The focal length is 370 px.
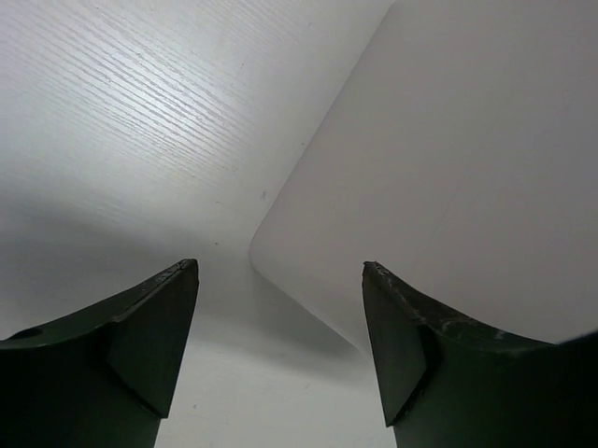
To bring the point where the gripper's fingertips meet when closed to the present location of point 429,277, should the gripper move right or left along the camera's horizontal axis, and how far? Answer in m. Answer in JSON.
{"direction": "right", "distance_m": 0.067}

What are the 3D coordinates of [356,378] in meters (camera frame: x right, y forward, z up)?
(0.068, 0.383, -0.158)

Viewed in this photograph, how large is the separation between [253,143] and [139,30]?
4.03 inches

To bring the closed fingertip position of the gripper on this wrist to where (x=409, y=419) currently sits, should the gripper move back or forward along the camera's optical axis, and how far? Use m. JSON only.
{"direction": "back", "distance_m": 0.060}

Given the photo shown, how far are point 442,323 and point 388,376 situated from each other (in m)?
0.04

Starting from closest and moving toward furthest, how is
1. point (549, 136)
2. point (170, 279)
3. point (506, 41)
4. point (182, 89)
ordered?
1. point (170, 279)
2. point (549, 136)
3. point (506, 41)
4. point (182, 89)

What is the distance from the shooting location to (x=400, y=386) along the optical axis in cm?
9.7

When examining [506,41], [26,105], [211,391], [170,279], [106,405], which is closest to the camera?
[106,405]

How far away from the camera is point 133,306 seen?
0.09 metres

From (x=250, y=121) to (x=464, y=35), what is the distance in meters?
0.15

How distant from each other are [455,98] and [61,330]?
19.8cm

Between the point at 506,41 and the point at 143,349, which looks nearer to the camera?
the point at 143,349

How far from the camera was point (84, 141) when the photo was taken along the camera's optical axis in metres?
0.22

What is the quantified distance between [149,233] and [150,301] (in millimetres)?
164

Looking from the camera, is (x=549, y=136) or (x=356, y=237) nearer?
(x=549, y=136)

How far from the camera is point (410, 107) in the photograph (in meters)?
0.21

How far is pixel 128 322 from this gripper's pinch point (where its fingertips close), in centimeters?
7.0

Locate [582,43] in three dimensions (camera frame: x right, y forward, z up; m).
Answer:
(0.121, 0.152, 0.077)

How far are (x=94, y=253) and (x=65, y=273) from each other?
0.069 ft

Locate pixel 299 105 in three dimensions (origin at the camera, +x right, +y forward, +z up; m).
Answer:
(0.006, 0.289, 0.096)

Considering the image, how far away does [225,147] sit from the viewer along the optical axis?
26.7cm

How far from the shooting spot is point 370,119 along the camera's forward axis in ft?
0.79

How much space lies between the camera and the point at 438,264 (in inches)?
6.46

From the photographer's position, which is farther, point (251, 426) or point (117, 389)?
point (251, 426)

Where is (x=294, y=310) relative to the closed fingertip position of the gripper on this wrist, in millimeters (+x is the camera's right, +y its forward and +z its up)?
(8, 178, -57)

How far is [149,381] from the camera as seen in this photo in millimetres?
101

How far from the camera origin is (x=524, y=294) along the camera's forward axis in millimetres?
137
